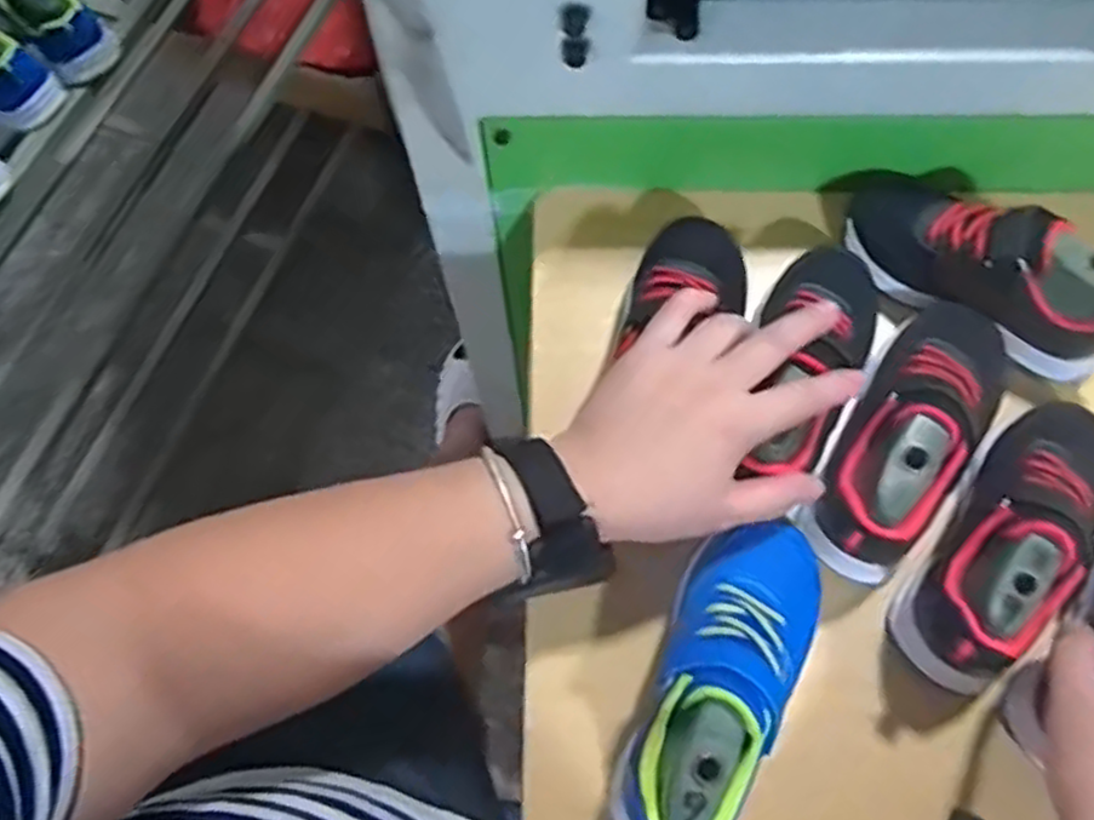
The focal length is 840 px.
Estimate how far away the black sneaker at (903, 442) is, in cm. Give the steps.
Edges: (979, 314), (834, 571)
Physical size parallel to the image plane ≈ 16.9 cm
Size in pixels = √((979 - 834)² + (571 - 314)²) = 295 px
Depth = focal length · physical size / size in pixels = 840 · 16.9 / 295 = 48.1 cm
